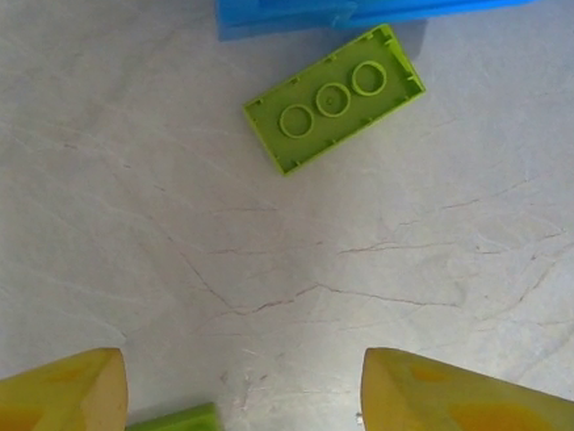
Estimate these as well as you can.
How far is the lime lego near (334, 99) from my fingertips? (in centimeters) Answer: 13.1
